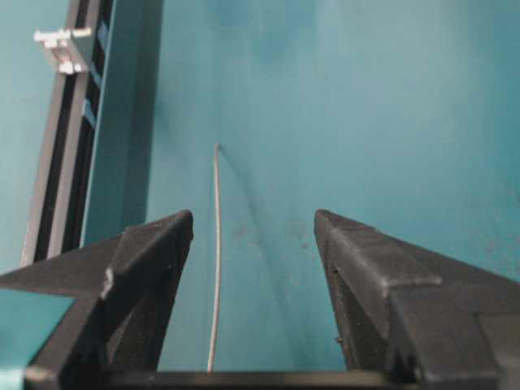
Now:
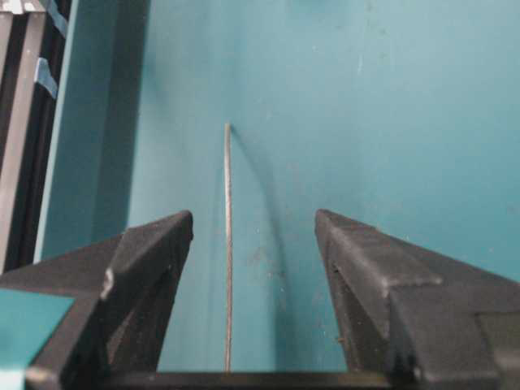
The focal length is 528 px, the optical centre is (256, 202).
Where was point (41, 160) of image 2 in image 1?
[86, 170]
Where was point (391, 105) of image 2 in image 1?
[335, 125]
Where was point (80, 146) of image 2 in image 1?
[111, 166]
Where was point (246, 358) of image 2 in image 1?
[237, 305]
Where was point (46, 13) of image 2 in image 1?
[89, 72]
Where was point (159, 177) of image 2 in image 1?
[169, 184]
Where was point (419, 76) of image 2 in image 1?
[355, 104]
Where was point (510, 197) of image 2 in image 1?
[424, 183]
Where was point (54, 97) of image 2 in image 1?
[94, 130]
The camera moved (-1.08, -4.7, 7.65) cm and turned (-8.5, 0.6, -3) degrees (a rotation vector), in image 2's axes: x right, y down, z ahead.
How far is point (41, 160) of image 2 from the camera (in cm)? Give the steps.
In image 1: (86, 170)
Lens distortion: small
With the camera's turn undone = (86, 170) rotated by (8.5, -0.6, 3) degrees = (80, 81)
Disparity in y = 81 - 160 = -79 px
Pixels from centre = 81 - 202 = -121 px
Depth = (focal length * move down - pixels from centre * move ahead) / disparity = (528 * (-4.7) - (-121) * 7.65) / (-79) = (-2481.6 - (-925.65)) / (-79) = -1555.95 / (-79) = 19.7 cm
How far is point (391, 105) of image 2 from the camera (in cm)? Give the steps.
In image 1: (335, 125)
Lens distortion: small
With the camera's turn undone = (335, 125) rotated by (8.5, -0.6, 3) degrees = (338, 47)
Disparity in y = 47 - 105 = -58 px
Pixels from centre = 47 - 202 = -155 px
Depth = (focal length * move down - pixels from centre * move ahead) / disparity = (528 * (-4.7) - (-155) * 7.65) / (-58) = (-2481.6 - (-1185.75)) / (-58) = -1295.85 / (-58) = 22.3 cm
